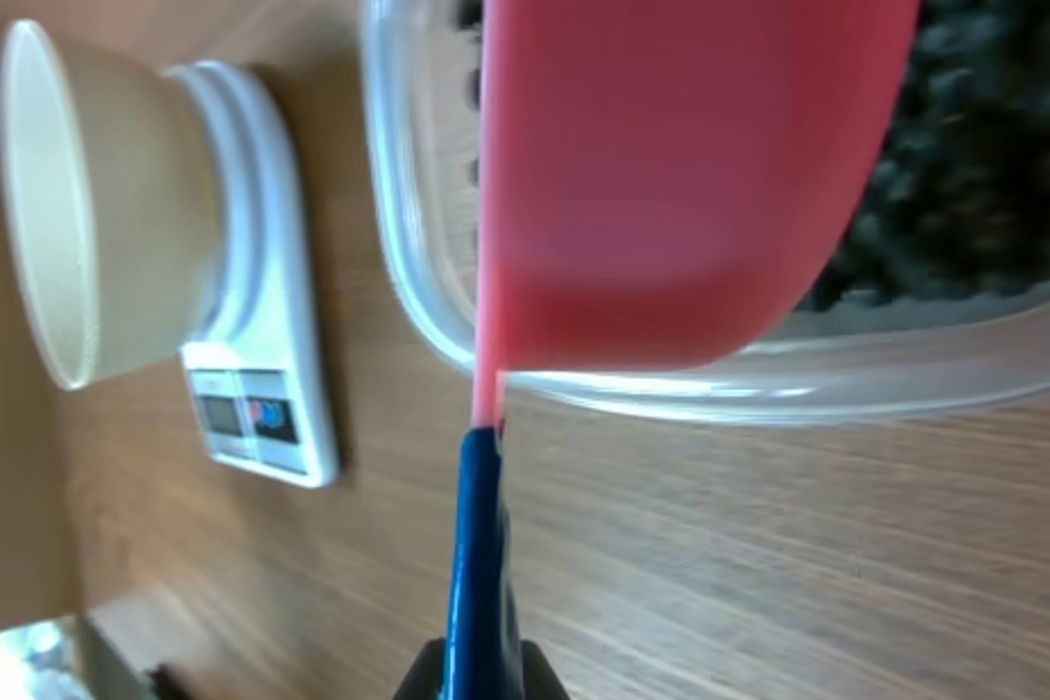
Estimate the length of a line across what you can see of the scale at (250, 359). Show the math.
Real span ≈ 21.1 cm
Edge pixels: (211, 63), (268, 473)
Apparent span = sqrt((268 - 211)^2 + (473 - 63)^2) = 414 px
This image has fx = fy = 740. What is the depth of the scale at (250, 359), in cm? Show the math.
Distance from the camera = focal length * real span / apparent span = 740 * 21.1 / 414 = 37.7 cm
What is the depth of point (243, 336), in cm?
38.7
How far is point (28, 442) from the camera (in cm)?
102.0
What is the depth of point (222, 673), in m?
0.60
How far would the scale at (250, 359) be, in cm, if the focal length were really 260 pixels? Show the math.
Distance from the camera = focal length * real span / apparent span = 260 * 21.1 / 414 = 13.3 cm
